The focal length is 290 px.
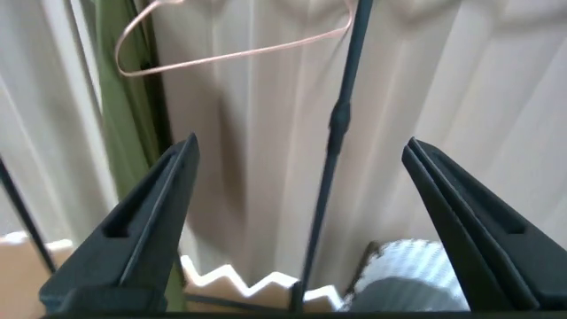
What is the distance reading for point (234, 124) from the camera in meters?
0.714

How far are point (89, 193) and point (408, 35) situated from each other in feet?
2.918

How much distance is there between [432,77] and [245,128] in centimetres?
43.5

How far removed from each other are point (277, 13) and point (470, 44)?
393 mm

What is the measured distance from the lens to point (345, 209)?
0.850m

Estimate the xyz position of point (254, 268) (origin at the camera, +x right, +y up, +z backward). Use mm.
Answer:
(-105, -397, -1082)

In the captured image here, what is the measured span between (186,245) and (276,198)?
395 millimetres

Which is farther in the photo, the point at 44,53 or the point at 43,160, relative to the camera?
the point at 43,160

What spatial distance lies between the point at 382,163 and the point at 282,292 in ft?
2.061

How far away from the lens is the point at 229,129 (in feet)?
2.370

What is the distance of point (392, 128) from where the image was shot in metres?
0.680

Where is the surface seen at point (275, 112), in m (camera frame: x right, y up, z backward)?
(-0.016, 0.115, -0.688)

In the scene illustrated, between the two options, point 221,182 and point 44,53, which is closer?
point 44,53

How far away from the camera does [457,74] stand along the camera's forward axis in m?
0.616

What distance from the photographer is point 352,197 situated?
0.818 metres

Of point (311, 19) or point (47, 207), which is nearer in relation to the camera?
point (311, 19)

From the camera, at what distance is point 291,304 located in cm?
102.7

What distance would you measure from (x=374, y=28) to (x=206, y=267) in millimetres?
940

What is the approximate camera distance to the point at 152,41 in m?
0.605

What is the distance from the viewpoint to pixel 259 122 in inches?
27.78

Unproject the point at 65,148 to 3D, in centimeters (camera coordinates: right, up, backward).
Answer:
(-53.8, 3.3, -71.0)
